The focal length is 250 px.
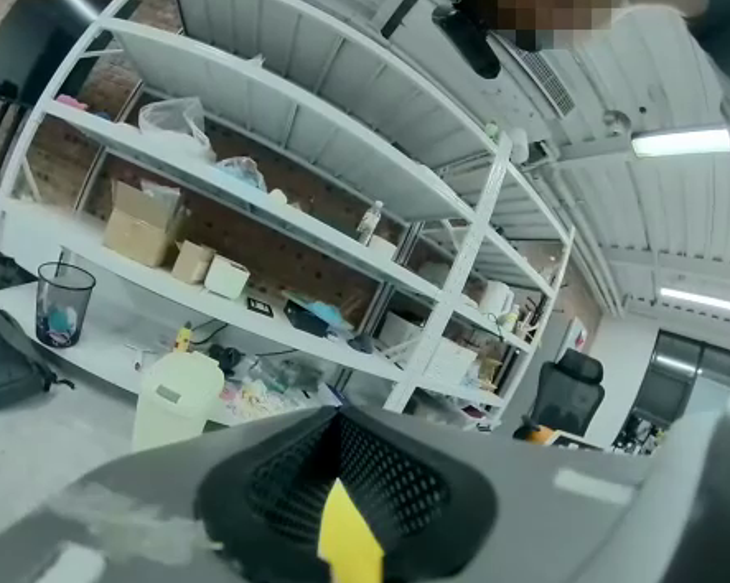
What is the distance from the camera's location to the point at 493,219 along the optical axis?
1.886 metres

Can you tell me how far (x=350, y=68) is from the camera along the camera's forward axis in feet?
3.170

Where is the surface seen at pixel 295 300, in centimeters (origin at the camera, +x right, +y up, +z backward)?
(-29.5, -4.1, -103.6)

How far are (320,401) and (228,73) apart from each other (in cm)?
162.4

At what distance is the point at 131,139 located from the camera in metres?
0.516

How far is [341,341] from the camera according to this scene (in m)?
1.151

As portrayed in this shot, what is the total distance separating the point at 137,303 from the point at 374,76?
1.745 meters

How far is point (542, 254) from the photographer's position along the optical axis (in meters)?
2.526

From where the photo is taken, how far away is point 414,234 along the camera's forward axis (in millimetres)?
1689

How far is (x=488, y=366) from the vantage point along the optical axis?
5.413 ft

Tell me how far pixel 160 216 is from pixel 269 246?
73.2 cm

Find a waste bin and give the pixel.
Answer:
(61,302)

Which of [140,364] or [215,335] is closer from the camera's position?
[140,364]

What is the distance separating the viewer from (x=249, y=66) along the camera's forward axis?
618mm

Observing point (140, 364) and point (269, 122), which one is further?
point (269, 122)

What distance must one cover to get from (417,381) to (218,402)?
910 millimetres

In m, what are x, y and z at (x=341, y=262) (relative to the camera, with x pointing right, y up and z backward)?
(-0.146, 0.185, -1.579)

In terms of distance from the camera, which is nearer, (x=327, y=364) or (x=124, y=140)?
(x=124, y=140)
